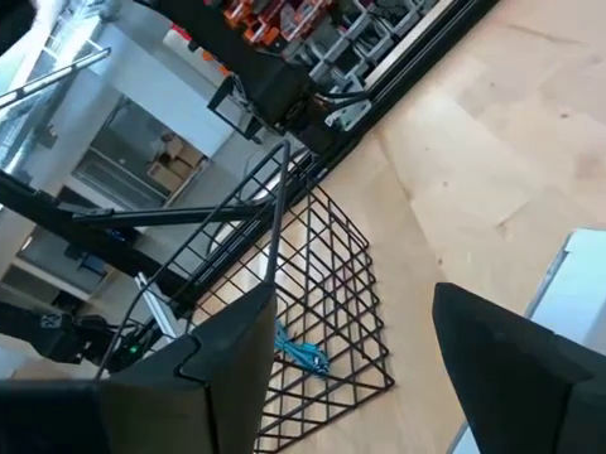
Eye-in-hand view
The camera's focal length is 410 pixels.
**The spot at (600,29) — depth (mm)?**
Around 282 millimeters

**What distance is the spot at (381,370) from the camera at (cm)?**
Around 26.1 centimeters

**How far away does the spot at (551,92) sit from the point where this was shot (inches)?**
Around 11.3 inches

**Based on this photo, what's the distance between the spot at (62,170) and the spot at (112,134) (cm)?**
Around 56.7 centimeters

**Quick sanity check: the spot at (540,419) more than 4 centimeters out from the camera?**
Yes

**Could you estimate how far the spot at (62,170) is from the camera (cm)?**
Around 384.8 centimeters

